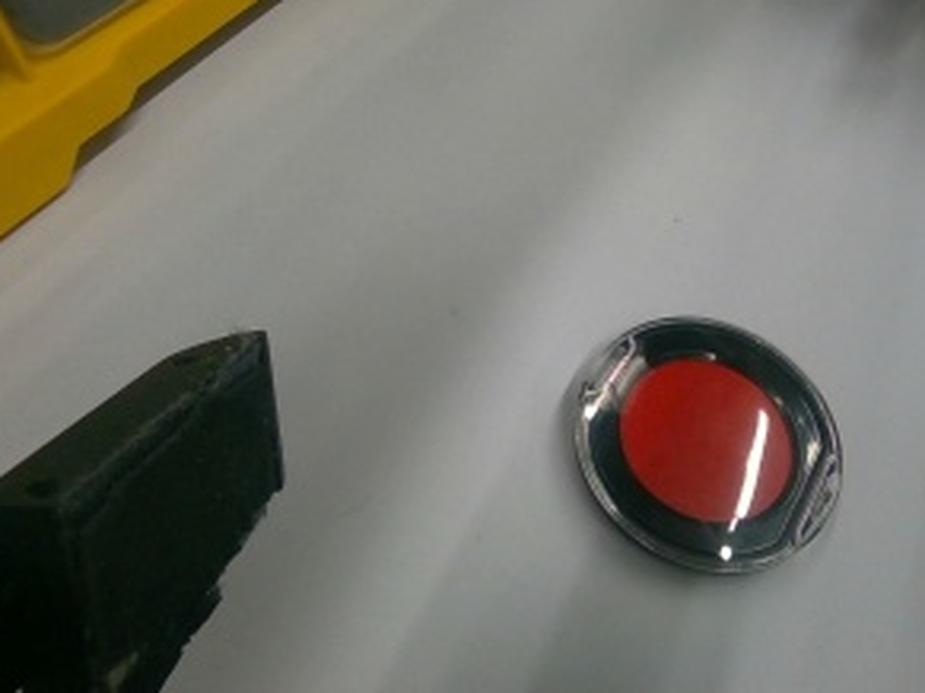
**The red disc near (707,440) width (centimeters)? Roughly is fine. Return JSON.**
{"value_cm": 4}

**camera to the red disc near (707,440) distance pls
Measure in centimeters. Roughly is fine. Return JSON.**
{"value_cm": 16}

